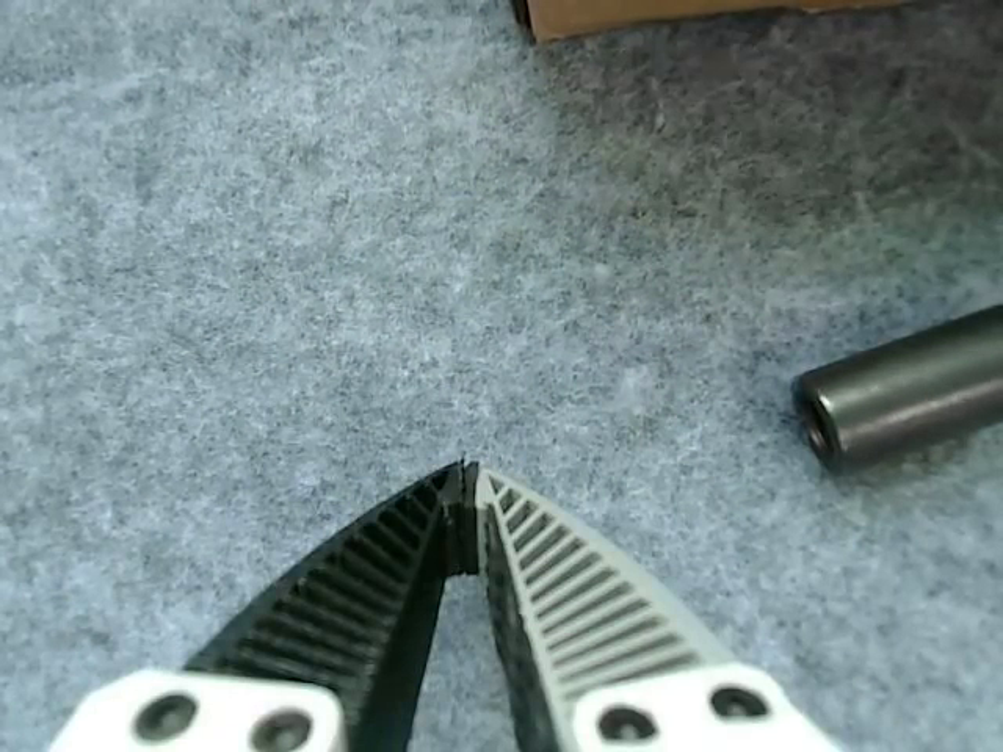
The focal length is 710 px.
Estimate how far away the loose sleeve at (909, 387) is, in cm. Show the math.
Actual span ~ 1.7 cm
Endpoints: (893, 341), (929, 444)
Span in pixels = sqrt((929 - 893)**2 + (444 - 341)**2) = 109 px
Depth = focal length * actual span / span in pixels = 710 * 1.7 / 109 = 11.1 cm
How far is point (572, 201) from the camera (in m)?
0.13
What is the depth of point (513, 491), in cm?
11.7
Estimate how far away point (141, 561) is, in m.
0.14
